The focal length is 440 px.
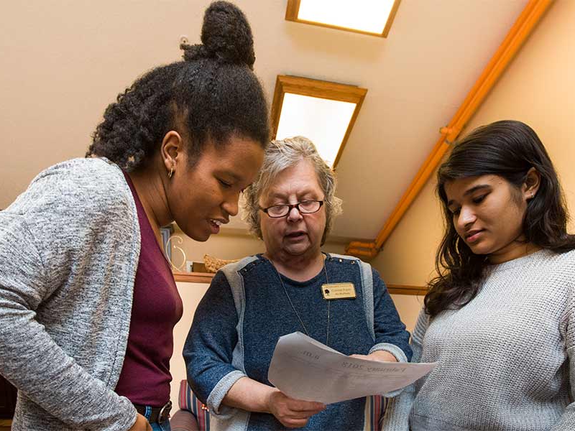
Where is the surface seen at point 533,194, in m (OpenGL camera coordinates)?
(0.63, 0.05, -1.14)

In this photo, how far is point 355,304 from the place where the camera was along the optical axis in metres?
1.21

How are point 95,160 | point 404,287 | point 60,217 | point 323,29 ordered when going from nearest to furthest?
point 60,217, point 95,160, point 323,29, point 404,287

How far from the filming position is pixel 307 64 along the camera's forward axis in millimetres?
2326

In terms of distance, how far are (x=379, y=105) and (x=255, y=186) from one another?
4.89 ft

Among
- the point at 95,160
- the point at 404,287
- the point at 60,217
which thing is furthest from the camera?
the point at 404,287

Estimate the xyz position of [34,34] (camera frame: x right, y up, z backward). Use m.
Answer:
(-1.18, 0.85, -2.06)

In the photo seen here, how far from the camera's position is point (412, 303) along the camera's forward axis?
2901mm

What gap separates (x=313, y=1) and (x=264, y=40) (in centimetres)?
32

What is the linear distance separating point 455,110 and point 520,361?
195 cm

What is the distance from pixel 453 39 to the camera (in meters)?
2.25

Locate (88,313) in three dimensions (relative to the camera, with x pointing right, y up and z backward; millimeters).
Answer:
(-296, -146, -655)

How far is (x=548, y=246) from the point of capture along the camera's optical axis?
1099 millimetres

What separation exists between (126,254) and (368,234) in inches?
119

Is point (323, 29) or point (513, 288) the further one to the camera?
point (323, 29)

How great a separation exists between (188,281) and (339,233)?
139cm

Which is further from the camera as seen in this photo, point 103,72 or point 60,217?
point 103,72

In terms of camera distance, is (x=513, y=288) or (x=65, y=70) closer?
(x=513, y=288)

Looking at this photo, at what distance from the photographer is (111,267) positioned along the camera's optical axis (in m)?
0.67

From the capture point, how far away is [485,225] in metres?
1.13

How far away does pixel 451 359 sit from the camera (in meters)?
1.09

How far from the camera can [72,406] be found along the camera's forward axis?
0.61 meters

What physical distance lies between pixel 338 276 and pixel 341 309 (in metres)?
0.10
